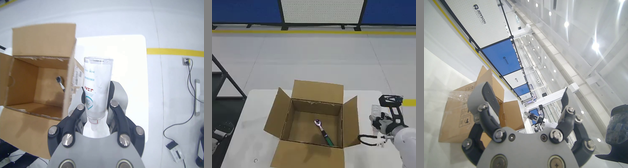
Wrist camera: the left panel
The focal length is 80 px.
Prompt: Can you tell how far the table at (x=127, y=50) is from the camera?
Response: roughly 17 in

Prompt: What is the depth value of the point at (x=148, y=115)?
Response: roughly 15 in

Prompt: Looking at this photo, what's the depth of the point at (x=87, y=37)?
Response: roughly 18 in

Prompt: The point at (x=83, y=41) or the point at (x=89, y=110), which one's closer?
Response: the point at (x=89, y=110)

